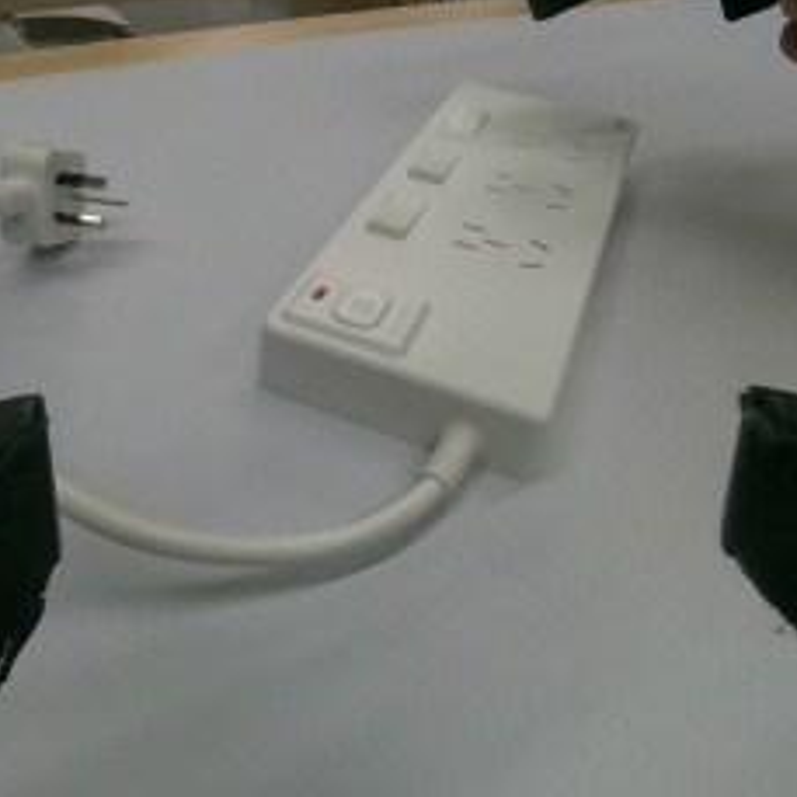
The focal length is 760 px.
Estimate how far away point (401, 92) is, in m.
0.412
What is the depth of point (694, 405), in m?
0.243
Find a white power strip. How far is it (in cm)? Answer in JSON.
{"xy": [419, 332], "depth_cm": 22.3}
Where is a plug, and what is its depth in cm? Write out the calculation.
Position in the image: (46, 224)
Edges: (62, 151), (62, 245)
Apparent size = 245 - 151 = 94 px
Actual size ≈ 3.3 cm
Distance from the camera = focal length * actual size / apparent size = 760 * 3.3 / 94 = 26.7 cm
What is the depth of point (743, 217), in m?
0.334
